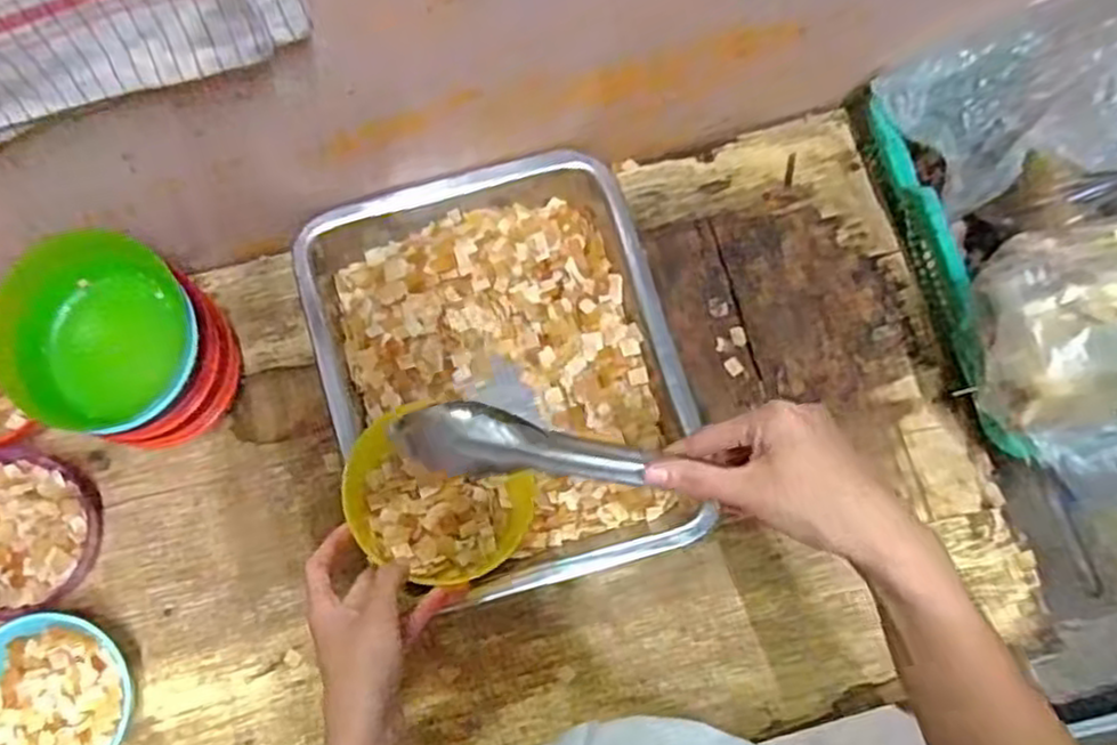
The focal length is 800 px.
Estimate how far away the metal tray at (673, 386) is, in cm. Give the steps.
Opposite edges: (442, 177), (558, 586)
True size ≈ 31.1 cm
Size in pixels = √((558 - 442)² + (586 - 177)²) = 425 px
Depth = focal length × true size / size in pixels = 800 × 31.1 / 425 = 58.5 cm
